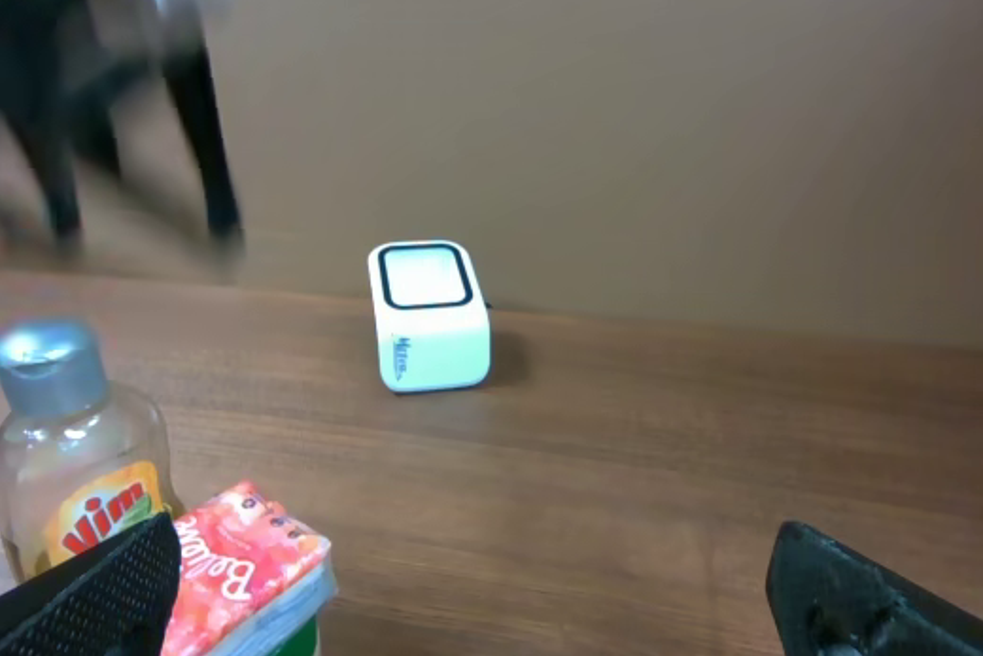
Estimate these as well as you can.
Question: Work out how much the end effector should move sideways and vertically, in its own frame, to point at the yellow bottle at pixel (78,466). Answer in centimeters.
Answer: left: 14.2 cm / down: 6.5 cm

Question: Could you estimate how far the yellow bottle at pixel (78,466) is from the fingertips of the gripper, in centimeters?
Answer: ~18.8 cm

